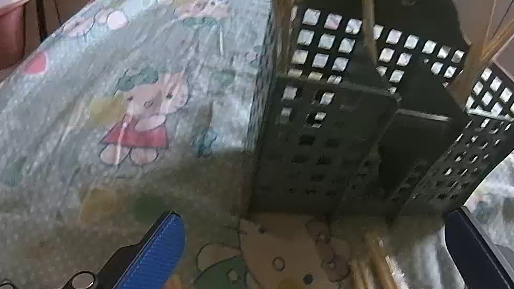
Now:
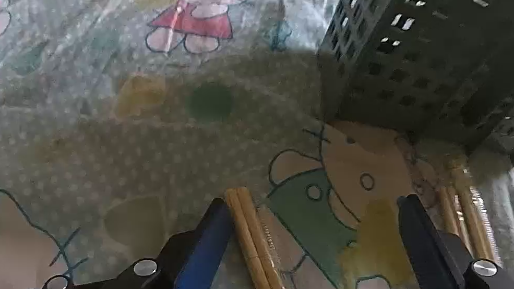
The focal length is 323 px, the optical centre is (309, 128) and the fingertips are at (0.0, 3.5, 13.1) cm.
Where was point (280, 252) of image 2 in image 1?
out of view
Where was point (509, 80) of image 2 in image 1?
[408, 158]
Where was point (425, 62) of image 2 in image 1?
[313, 162]
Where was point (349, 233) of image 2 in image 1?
out of view
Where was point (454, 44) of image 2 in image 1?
[335, 144]
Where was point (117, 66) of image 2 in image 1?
[80, 179]
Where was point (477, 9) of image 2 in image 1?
[345, 113]
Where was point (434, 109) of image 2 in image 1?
[338, 195]
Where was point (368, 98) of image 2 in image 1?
[274, 194]
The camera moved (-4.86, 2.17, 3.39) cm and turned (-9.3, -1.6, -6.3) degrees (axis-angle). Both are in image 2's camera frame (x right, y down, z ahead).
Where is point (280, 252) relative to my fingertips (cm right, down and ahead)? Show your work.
Same point in image 1: out of view, so can't triangulate
Estimated depth ≈ 12.2 cm
Right of the camera ≈ -1.2 cm
Down from the camera ≈ 5.0 cm
From the fingertips = (right, down, depth) - fingertips = (-1.2, 5.0, 12.2) - (0.0, 3.5, 13.1) = (-1.2, 1.5, -0.9) cm
Between the fingers? maybe
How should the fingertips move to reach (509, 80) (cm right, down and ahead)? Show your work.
Same point in image 1: (408, 158)
Lens distortion: too large to triangulate
Estimated depth ≈ 15.5 cm
Right of the camera ≈ 11.2 cm
Down from the camera ≈ -2.7 cm
From the fingertips = (right, down, depth) - fingertips = (11.2, -2.7, 15.5) - (0.0, 3.5, 13.1) = (11.2, -6.2, 2.4) cm
Between the fingers? no
